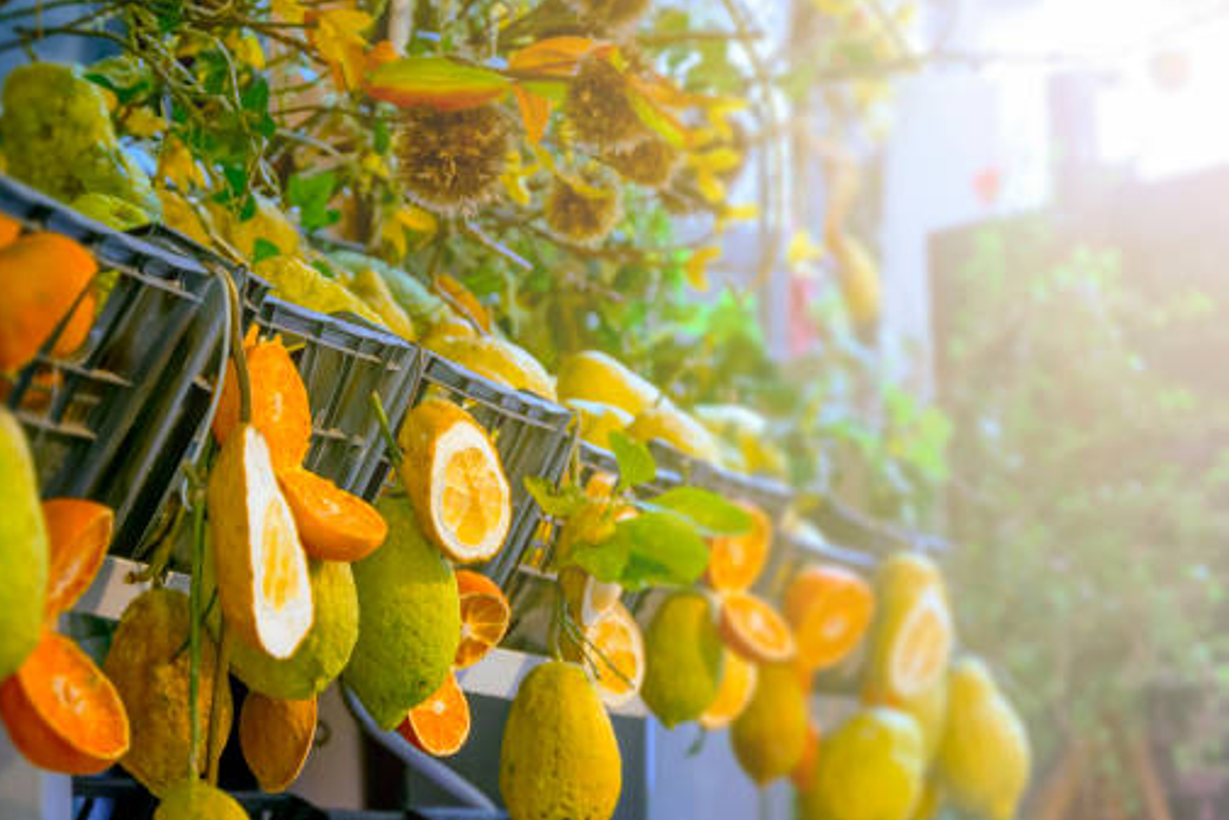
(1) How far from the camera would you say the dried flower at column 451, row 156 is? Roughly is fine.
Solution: 142 cm
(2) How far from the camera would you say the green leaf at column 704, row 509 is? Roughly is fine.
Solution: 146 cm
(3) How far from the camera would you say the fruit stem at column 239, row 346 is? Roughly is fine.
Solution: 114 cm
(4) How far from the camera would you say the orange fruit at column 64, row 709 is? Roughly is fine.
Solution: 109 cm
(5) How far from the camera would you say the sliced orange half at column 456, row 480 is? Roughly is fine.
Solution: 133 cm
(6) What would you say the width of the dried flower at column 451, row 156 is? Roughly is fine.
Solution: 7 cm
